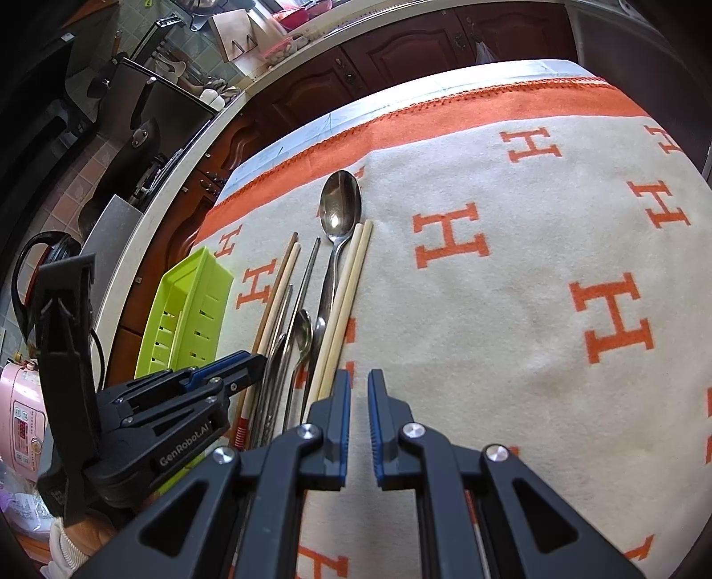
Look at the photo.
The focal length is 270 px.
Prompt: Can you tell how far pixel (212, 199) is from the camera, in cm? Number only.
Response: 56.2

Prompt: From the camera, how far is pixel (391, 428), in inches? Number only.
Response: 3.2

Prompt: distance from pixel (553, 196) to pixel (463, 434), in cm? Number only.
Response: 15.7

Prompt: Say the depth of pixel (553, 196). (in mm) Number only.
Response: 134

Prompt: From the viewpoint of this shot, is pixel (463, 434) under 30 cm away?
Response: Yes

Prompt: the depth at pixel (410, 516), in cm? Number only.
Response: 10.5

